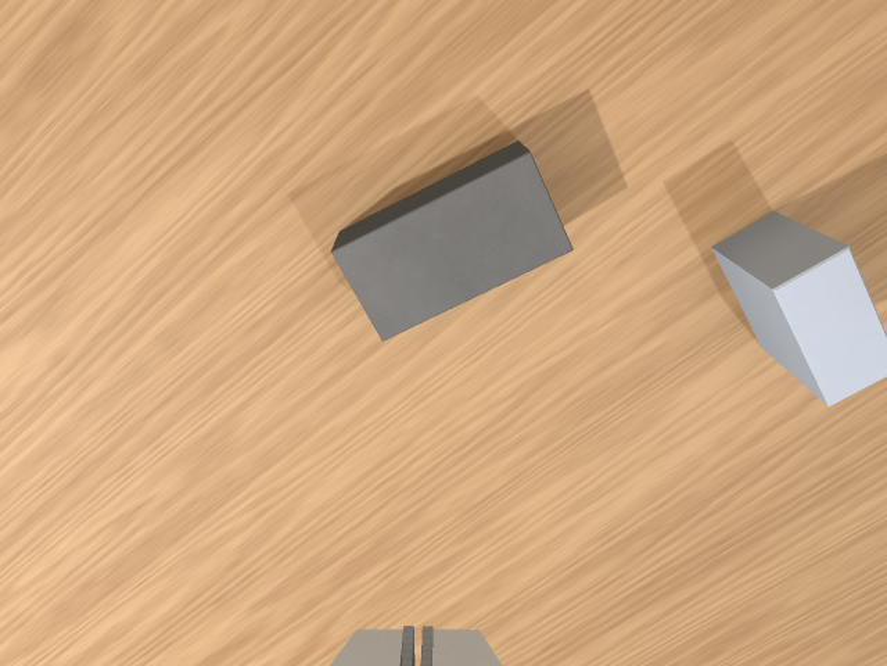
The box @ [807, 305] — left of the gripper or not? no
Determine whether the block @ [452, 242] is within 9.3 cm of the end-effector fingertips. no
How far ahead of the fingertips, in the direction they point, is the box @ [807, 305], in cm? 19.2 cm
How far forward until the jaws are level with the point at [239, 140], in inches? 9.6 in
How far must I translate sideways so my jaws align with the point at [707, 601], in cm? 15.5 cm right
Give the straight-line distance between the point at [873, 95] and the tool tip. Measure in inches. 12.8 in
